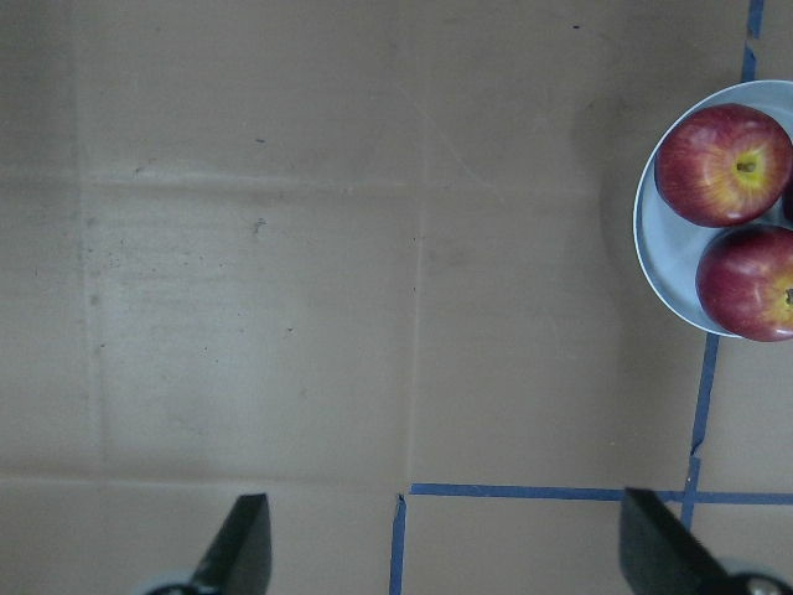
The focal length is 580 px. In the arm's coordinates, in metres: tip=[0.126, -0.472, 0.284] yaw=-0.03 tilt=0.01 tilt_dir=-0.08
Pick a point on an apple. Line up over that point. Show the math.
Apple: at (725, 160)
Spot straight below the gripper: (412, 331)
Offset right in the picture ≈ 0.196 m
Offset up in the picture ≈ 0.115 m
Picture right, in the arm's axes = (cos(yaw), sin(yaw)) = (cos(-0.03), sin(-0.03)) = (1.000, -0.030)
Picture up, in the arm's axes = (-sin(yaw), cos(yaw)) = (0.030, 1.000)
Move = offset right × picture right + offset up × picture up = 0.196 × (1.000, -0.030) + 0.115 × (0.030, 1.000) = (0.199, 0.109) m
New position = tip + move = (0.126, -0.472) + (0.199, 0.109) = (0.325, -0.363) m
Length of the move = √(0.199² + 0.109²) = 0.227 m
Lined up already (within 0.02 m)? 0.227 ≥ 0.02, so no
